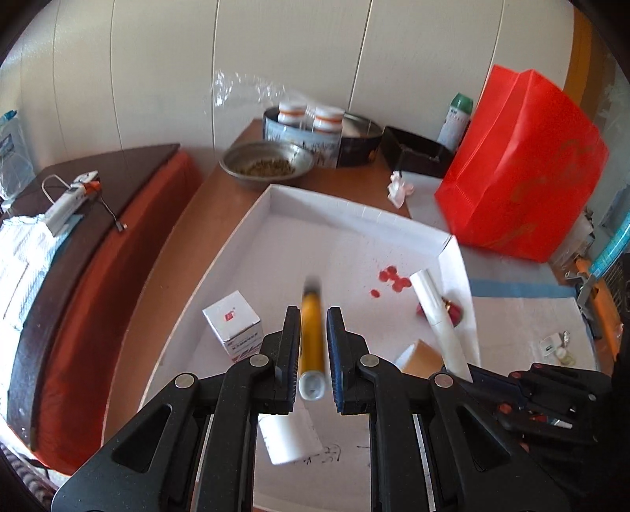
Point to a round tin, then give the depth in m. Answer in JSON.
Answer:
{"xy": [303, 138], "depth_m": 0.388}

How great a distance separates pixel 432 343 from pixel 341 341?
17.9 cm

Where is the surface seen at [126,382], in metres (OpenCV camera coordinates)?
(-0.162, 0.110, 0.145)

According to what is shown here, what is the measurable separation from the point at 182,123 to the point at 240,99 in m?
0.257

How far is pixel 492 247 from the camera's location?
1.009ft

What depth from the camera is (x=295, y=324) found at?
0.101 meters

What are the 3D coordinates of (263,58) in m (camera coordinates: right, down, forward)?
(-0.126, -0.518, 0.466)

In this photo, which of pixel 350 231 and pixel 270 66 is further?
pixel 270 66

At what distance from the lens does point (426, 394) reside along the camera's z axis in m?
0.065

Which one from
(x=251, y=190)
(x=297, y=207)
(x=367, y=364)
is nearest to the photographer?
(x=367, y=364)

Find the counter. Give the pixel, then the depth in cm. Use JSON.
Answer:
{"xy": [203, 206], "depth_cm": 30.4}

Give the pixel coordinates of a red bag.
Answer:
[524,173]

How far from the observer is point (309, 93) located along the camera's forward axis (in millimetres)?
547

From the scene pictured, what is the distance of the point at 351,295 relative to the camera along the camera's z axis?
0.246 metres

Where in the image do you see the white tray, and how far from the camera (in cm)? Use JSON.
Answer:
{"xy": [356, 211], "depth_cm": 29.5}

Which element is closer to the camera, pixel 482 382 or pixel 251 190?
pixel 482 382

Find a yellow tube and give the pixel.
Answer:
(311, 335)

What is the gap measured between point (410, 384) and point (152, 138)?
2.931ft

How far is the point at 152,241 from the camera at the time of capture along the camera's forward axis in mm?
475

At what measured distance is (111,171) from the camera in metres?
0.491

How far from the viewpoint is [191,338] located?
17.6cm

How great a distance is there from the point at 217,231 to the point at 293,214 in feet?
0.328
